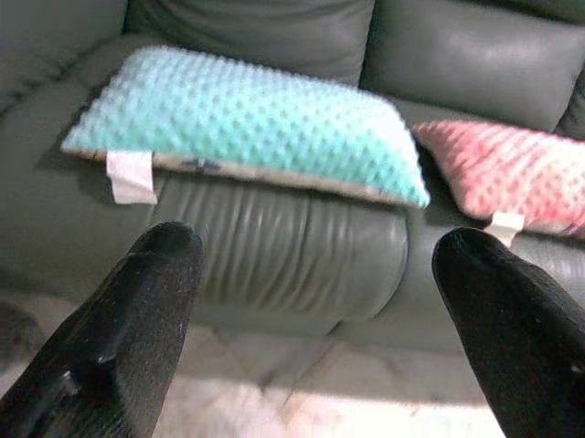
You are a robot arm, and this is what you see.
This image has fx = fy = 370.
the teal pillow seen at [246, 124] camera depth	42.9cm
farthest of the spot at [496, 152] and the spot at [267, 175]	the spot at [496, 152]
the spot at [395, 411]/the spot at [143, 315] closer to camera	the spot at [143, 315]
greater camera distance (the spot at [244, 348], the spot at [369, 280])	the spot at [244, 348]
